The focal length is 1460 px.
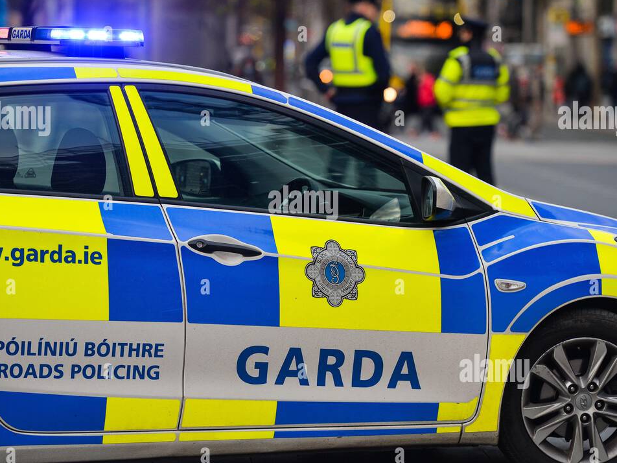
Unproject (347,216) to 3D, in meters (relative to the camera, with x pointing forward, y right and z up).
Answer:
(5.00, 0.13, 0.05)

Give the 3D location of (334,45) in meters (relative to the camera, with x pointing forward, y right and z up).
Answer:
(12.27, 0.21, 1.56)

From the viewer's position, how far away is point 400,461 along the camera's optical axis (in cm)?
552

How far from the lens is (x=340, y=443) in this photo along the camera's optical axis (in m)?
4.95

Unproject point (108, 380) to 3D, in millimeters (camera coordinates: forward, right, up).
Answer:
(4727, -646, -483)

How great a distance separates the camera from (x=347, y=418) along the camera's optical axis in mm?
4937

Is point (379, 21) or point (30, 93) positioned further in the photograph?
point (379, 21)

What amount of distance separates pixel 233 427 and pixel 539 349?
1.11 m

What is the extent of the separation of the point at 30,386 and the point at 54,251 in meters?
0.44

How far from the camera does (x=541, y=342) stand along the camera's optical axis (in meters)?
5.10

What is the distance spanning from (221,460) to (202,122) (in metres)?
1.44

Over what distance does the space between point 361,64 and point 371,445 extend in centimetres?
748

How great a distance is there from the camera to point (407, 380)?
16.3 feet

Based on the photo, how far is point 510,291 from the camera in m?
5.03

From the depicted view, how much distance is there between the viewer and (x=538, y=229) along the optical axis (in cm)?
519

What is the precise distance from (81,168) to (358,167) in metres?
0.96

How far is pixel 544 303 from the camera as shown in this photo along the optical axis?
5.07 m

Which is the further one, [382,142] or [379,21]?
[379,21]

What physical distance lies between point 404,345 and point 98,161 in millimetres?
1196

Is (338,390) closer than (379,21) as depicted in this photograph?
Yes

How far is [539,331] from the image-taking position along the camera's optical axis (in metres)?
5.11
